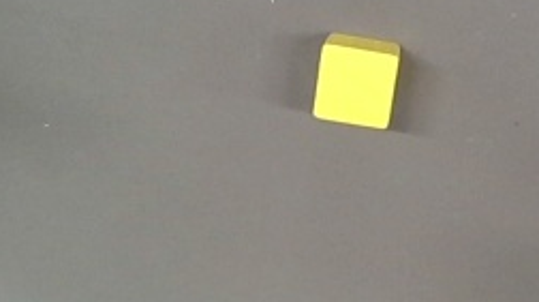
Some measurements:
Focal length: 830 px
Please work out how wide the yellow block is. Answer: 4.9 centimetres
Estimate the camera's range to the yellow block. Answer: 54.3 centimetres
